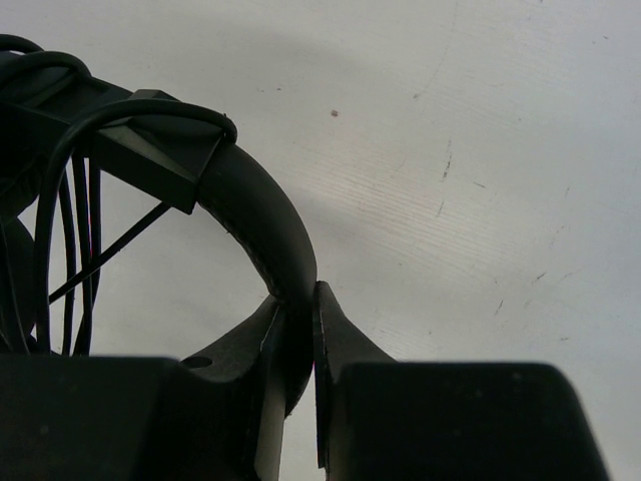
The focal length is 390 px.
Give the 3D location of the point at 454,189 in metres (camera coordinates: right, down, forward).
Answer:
(0.119, -0.051, 0.350)

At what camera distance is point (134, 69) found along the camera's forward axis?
14.56 inches

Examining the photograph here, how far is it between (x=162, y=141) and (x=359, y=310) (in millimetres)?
299

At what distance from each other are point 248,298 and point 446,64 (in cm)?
27.7

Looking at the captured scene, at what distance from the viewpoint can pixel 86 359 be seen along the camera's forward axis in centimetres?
3.4

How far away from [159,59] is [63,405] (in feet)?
1.336

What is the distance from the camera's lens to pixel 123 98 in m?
0.090

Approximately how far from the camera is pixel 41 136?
90mm

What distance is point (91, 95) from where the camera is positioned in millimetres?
90

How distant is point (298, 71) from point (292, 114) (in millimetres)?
39

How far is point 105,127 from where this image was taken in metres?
0.086

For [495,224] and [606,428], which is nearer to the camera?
[606,428]

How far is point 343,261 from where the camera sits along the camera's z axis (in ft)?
1.194

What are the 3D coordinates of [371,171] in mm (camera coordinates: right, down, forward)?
(46, -68, 356)

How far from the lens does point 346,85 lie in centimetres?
35.3

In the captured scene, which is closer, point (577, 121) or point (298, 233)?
point (298, 233)

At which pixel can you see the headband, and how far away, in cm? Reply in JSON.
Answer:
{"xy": [255, 215], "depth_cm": 9.7}

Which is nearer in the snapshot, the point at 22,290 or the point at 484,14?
the point at 22,290
